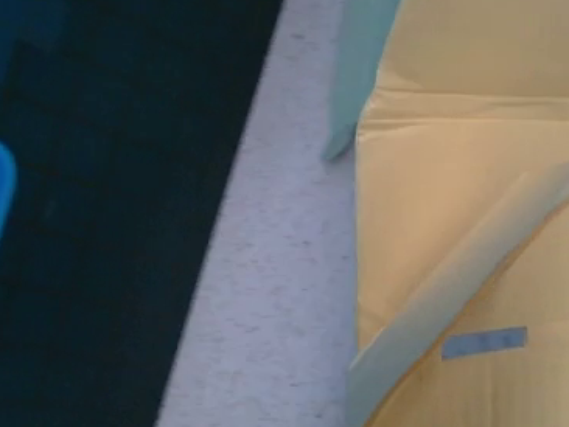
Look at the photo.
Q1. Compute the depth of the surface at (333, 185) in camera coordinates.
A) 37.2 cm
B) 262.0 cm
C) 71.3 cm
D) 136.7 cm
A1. A

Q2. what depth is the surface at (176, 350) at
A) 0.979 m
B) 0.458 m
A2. B

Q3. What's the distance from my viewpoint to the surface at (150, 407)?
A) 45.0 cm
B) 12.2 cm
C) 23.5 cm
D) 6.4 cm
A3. A

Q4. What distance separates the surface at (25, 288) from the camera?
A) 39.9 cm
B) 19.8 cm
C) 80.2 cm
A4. A

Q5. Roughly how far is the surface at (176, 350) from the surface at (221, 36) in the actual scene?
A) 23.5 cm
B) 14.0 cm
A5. A

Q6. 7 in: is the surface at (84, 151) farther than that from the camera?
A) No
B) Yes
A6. B

